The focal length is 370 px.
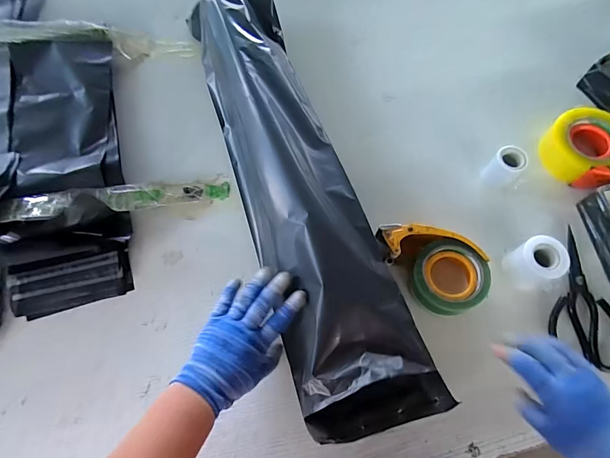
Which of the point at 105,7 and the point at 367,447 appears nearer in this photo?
the point at 367,447

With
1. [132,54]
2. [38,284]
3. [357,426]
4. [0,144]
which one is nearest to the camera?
[357,426]

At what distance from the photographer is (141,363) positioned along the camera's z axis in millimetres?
501

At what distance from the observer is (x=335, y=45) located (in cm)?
69.4

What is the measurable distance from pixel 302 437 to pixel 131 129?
0.528 metres

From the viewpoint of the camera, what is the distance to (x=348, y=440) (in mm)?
449

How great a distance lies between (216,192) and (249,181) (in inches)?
2.89

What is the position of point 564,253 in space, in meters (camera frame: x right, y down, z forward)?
(0.348, 0.034, 0.488)

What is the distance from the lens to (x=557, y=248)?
0.492 meters

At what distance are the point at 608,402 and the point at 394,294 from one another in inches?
9.39

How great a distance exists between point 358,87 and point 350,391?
1.682 ft

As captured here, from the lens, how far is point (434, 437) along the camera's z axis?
0.465 metres

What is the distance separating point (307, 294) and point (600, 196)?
1.466ft

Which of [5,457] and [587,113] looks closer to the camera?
[5,457]

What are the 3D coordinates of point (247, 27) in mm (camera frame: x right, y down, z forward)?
(-86, -303, 592)

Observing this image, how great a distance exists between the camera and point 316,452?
0.458 m

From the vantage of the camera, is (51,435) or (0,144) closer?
(51,435)

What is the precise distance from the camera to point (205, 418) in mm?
388

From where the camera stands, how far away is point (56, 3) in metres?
0.670

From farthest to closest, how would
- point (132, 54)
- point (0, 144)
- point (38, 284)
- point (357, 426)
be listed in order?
point (132, 54) > point (0, 144) > point (38, 284) > point (357, 426)

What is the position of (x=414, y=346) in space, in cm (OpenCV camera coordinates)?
(12.9, 13.9, 42.8)

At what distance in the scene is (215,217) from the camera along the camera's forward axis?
579 mm

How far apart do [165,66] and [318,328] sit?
51.7 cm
